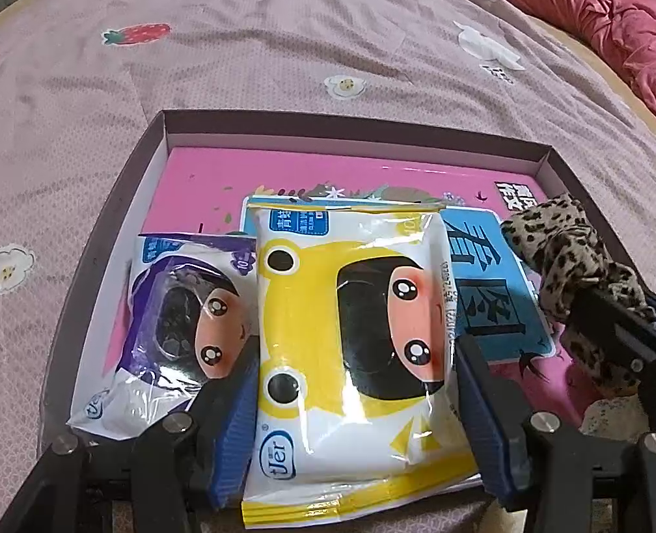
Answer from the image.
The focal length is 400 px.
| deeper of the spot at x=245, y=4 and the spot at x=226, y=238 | spot at x=245, y=4 |
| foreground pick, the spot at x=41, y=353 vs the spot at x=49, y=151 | spot at x=41, y=353 |
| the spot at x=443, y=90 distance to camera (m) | 0.342 |
